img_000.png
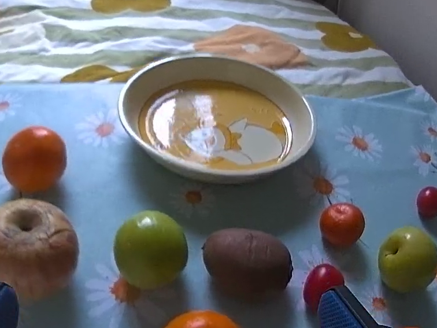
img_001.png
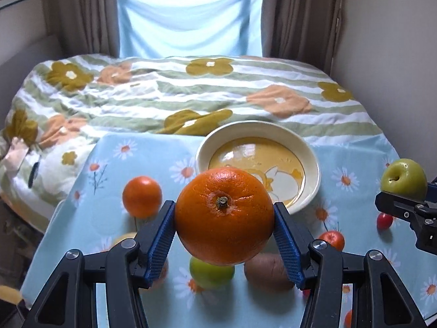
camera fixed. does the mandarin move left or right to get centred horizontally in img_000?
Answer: Left
